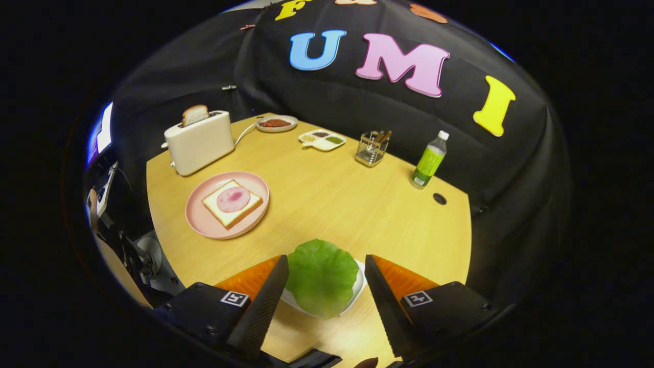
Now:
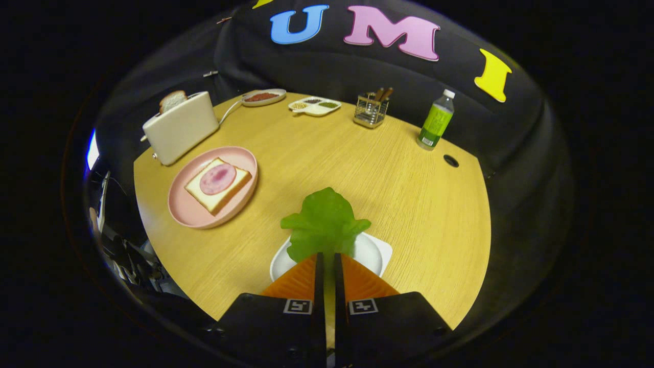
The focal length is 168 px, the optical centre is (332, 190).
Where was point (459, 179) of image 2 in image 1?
[445, 216]
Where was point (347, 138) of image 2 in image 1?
[347, 175]
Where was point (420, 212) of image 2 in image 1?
[401, 244]
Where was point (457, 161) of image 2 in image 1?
[446, 199]
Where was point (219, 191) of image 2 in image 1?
[234, 211]
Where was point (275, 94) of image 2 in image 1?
[287, 122]
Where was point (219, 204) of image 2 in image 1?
[233, 221]
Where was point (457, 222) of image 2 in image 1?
[435, 254]
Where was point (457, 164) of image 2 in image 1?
[445, 202]
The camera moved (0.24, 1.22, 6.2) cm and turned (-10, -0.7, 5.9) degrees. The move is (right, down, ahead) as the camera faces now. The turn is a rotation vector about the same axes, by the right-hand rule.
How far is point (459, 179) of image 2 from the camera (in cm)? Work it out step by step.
Match in image 1: (445, 216)
Lens distortion: too large to triangulate
Depth by eye ≈ 34.5 cm
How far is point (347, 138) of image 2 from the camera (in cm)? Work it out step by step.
Match in image 1: (347, 175)
Lens distortion: too large to triangulate
Depth by eye ≈ 40.3 cm
